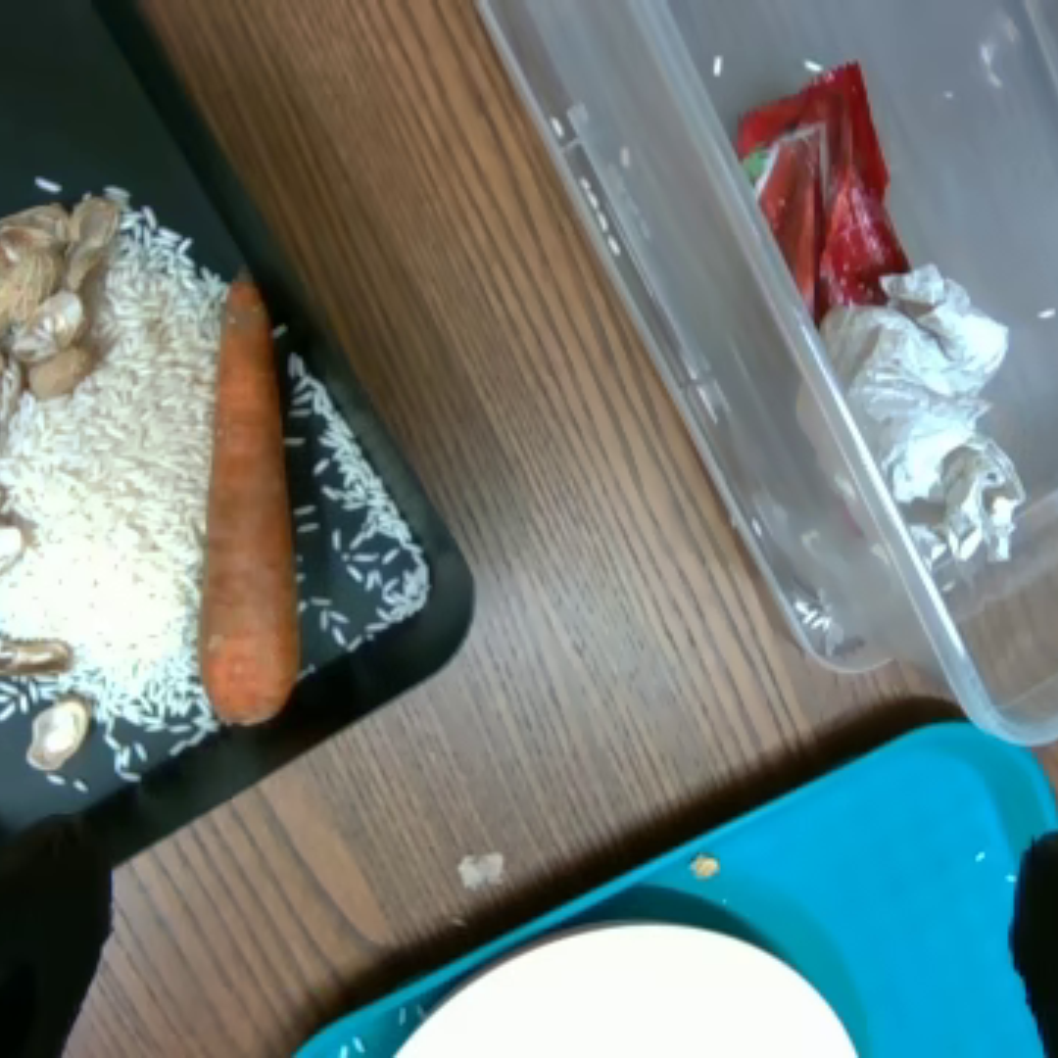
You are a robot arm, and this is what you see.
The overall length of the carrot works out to 13 centimeters.
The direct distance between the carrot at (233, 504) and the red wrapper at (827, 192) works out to 20 centimeters.
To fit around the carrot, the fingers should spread 2 centimeters.
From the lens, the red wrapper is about 29 centimeters away.
